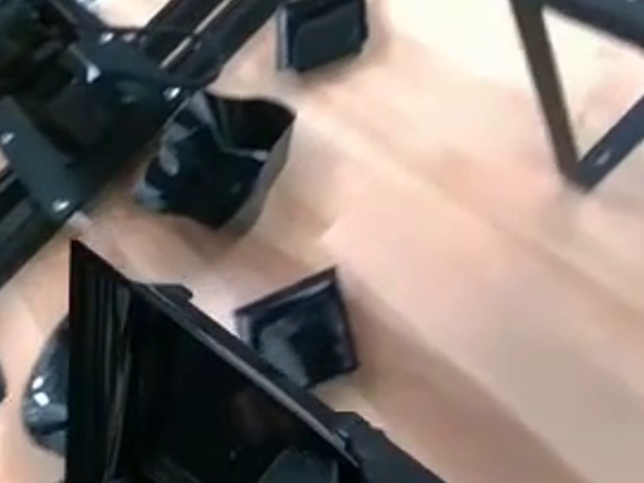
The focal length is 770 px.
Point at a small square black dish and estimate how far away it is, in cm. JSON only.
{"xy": [324, 20], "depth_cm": 49.8}
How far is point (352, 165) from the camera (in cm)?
45.0
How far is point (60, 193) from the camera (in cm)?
52.4
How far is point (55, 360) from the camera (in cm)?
45.4
